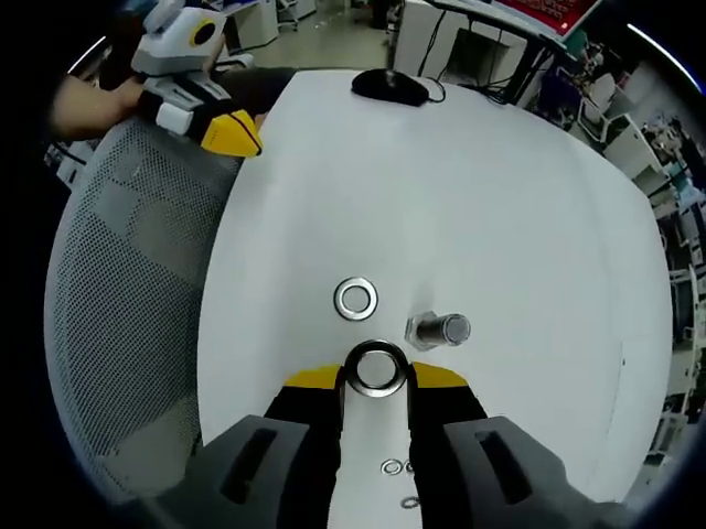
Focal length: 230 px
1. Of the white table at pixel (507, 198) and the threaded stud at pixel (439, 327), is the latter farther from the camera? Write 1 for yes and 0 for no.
0
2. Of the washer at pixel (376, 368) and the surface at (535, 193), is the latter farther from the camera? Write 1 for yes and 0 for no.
1
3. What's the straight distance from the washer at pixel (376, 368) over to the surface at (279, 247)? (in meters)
0.133 m
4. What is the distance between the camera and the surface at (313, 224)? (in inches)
8.1 in
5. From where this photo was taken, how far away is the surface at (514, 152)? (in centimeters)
25.8 cm
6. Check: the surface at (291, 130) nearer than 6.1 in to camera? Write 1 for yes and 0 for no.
0
